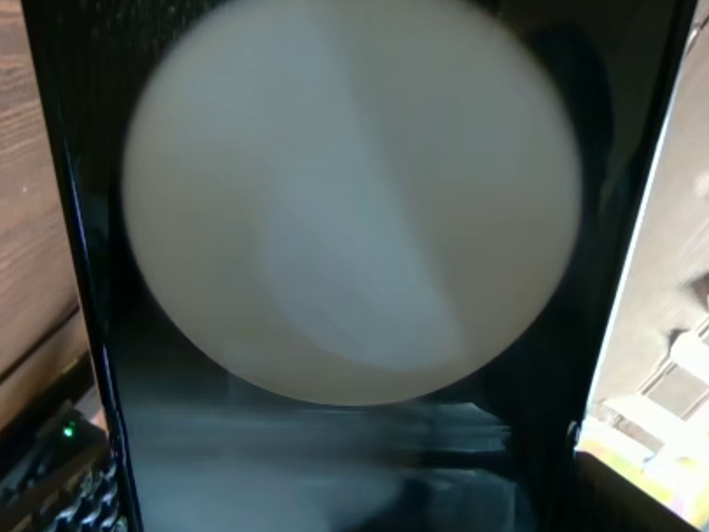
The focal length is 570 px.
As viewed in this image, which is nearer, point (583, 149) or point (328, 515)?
point (583, 149)

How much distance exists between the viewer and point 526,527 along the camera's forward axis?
0.090m

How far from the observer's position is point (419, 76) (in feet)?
0.210

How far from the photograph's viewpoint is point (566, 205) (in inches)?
2.72

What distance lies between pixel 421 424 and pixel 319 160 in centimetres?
4.1

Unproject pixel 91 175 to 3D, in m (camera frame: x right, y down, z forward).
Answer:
(-0.032, -0.011, 0.068)

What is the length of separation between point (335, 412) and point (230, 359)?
1.7cm

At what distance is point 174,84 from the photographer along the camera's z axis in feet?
0.210

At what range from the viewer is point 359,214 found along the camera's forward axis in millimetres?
70

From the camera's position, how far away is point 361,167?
0.223 ft

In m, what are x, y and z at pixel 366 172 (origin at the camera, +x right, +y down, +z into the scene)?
(0.001, -0.011, 0.068)

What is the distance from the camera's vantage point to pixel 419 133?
0.066 m

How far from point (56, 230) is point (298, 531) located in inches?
12.06

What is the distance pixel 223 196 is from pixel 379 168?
0.063 feet

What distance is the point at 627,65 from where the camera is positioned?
0.205ft

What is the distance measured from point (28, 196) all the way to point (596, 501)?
0.991 feet

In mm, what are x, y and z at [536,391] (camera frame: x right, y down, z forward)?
(26, 18, 80)

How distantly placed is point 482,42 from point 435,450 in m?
0.056

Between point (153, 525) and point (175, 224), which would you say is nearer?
point (175, 224)

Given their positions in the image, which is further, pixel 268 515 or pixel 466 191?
pixel 268 515

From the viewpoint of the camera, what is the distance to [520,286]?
73 millimetres
